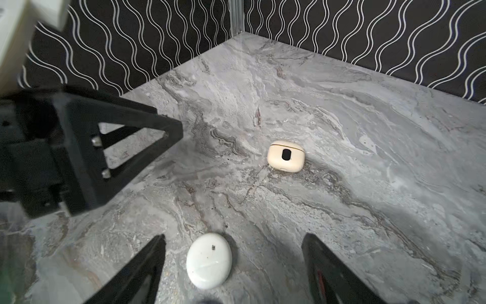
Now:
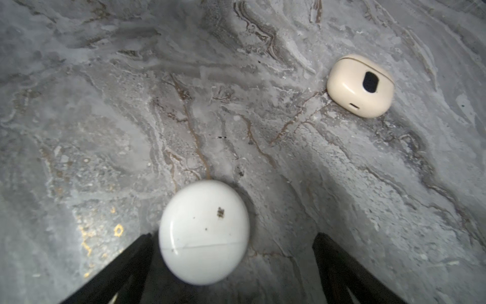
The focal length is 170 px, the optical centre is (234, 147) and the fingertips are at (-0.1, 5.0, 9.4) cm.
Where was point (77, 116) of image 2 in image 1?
[141, 218]
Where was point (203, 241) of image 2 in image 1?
[206, 263]
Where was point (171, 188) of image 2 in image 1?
[190, 243]
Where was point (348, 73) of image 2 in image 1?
[274, 153]
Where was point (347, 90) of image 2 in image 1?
[276, 162]
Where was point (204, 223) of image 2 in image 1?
[206, 254]
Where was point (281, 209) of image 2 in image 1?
[252, 241]
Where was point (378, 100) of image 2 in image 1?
[294, 162]
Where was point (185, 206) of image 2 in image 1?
[196, 248]
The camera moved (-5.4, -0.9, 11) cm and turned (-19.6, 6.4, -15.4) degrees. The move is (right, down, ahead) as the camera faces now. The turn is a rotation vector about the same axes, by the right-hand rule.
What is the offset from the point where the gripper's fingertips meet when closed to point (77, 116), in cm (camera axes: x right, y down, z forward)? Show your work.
Same point in image 1: (141, 218)
Lens distortion: small
Without the rotation = (141, 218) rotated by (19.6, -6.4, 15.4) degrees = (113, 130)
Disparity in x = 113 − 77 = 36 px
Pixels from centre = 113 − 234 = -121 px
Depth = (focal length × move right − pixels from centre × move ahead) ÷ disparity = (170 × (-5.4) − (-121) × 11) ÷ 36 = (-918 − (-1331)) ÷ 36 = 413 ÷ 36 = 11.5 cm
Right of the camera ≈ -10.6 cm
Down from the camera ≈ -1.9 cm
From the fingertips = (right, down, depth) − fingertips = (-10.6, -1.9, 11.5) − (-0.1, 5.0, 9.4) = (-10.5, -6.9, 2.1) cm
Would the fingertips close on that exact spot? no
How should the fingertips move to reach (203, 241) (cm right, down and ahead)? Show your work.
Same point in image 1: (206, 263)
Lens distortion: small, but non-square pixels can throw off triangulation
Estimated depth ≈ 8.5 cm
Right of the camera ≈ -1.5 cm
Down from the camera ≈ 4.4 cm
From the fingertips = (right, down, depth) − fingertips = (-1.5, 4.4, 8.5) − (-0.1, 5.0, 9.4) = (-1.4, -0.6, -0.9) cm
Would the fingertips close on that exact spot? yes
